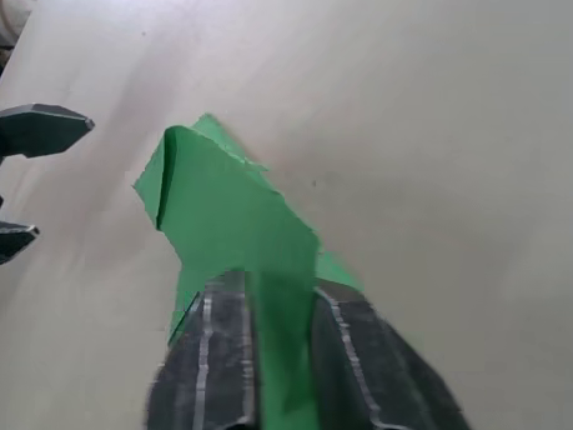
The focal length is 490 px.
| farther object (the surface at (5, 284) | the surface at (192, 44)) | The surface at (5, 284) |
| lens-to-surface at (219, 333) distance | 7 cm |
| the surface at (357, 381) vs the surface at (366, 45) nearer camera | The surface at (357, 381) |
